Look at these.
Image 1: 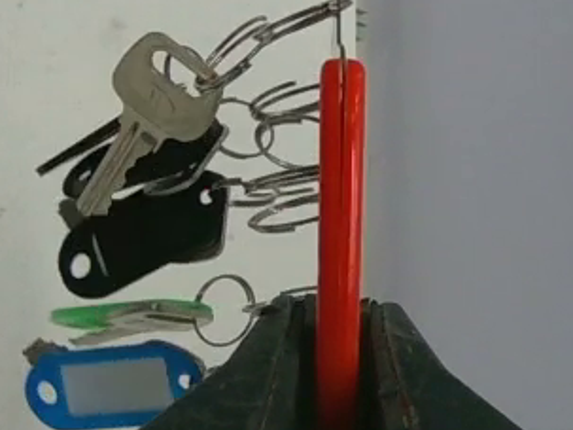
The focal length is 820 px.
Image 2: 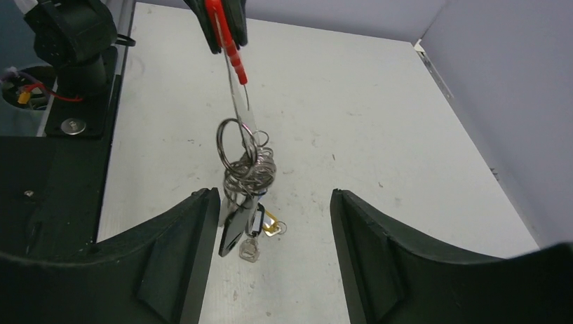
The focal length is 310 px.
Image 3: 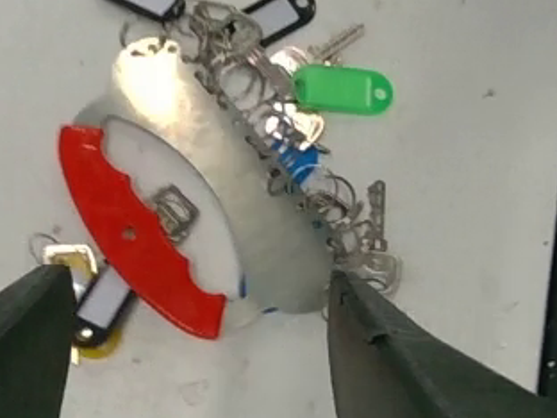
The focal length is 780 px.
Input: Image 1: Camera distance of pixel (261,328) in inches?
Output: 4.9
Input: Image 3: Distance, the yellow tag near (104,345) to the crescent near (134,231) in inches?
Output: 2.0
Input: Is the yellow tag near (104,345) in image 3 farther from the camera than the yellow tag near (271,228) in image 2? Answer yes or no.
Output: no
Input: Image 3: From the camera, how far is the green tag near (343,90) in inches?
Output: 14.3
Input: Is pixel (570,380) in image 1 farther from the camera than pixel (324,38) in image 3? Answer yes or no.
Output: yes
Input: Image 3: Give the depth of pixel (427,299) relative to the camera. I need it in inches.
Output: 13.8
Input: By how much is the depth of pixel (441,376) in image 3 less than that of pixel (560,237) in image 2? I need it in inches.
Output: 18.2
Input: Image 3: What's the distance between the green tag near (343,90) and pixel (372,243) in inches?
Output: 2.9
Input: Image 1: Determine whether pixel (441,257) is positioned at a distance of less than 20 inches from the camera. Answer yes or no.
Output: no
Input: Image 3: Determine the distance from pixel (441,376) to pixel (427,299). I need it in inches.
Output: 10.3
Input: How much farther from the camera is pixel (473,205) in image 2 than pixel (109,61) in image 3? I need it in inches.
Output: 7.8
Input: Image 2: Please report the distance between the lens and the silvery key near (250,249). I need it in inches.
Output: 15.6
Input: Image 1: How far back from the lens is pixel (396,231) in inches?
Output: 29.9
